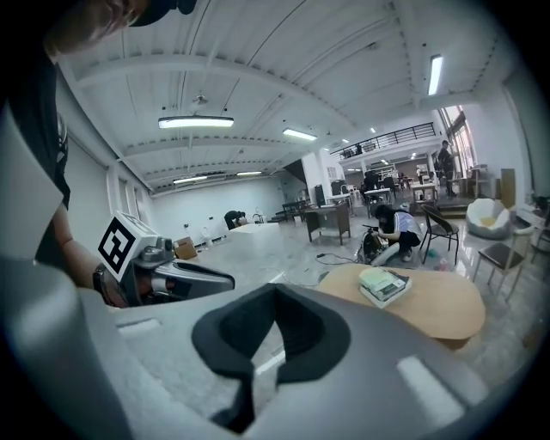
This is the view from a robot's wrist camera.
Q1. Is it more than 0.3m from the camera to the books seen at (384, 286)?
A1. Yes

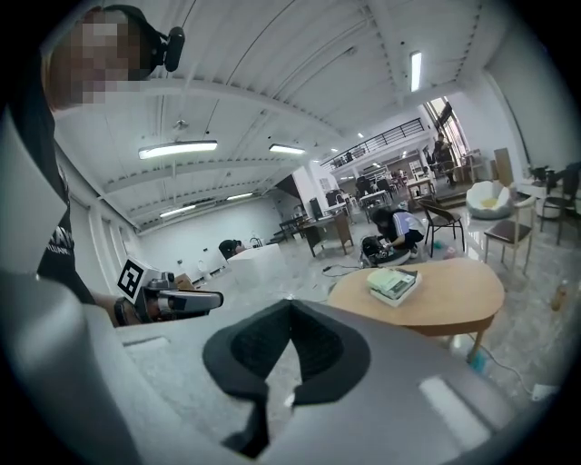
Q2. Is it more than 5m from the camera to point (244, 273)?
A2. No

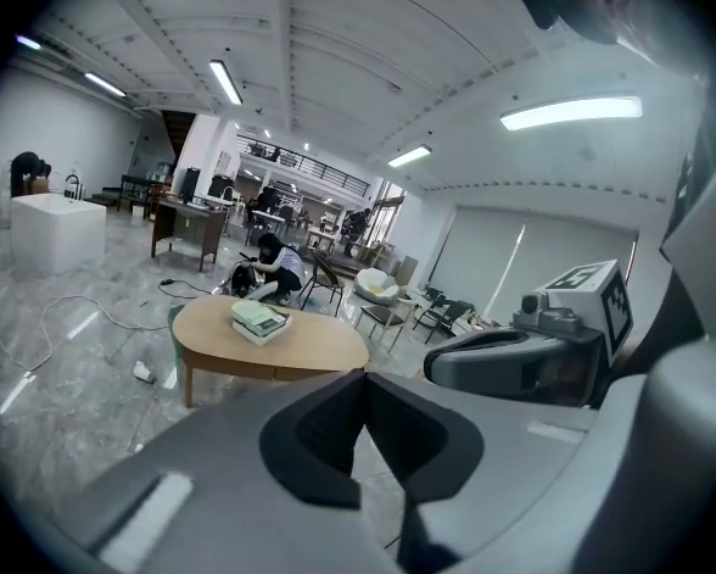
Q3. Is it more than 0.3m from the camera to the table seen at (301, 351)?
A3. Yes

